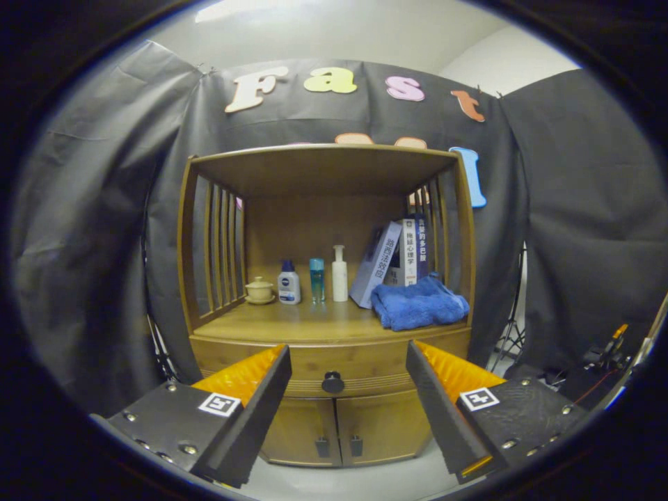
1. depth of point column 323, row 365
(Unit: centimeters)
Roughly 34.4 cm.
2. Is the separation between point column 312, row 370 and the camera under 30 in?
Yep.
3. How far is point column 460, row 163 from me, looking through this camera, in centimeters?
Roughly 38.8 cm.
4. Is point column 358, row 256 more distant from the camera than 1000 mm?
Nope.
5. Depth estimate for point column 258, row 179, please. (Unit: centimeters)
Roughly 52.2 cm.
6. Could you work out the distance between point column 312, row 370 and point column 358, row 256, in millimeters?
Roughly 453 mm.
